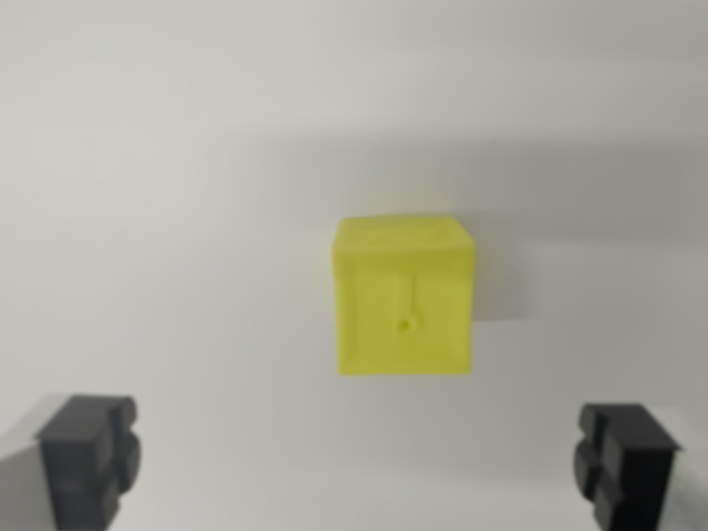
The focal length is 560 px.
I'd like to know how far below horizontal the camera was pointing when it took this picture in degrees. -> About 74 degrees.
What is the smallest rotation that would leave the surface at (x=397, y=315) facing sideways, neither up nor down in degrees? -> About 86 degrees.
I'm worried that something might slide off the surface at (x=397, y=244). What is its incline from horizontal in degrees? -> About 85 degrees.
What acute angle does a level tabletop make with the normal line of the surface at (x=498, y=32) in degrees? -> About 90 degrees.
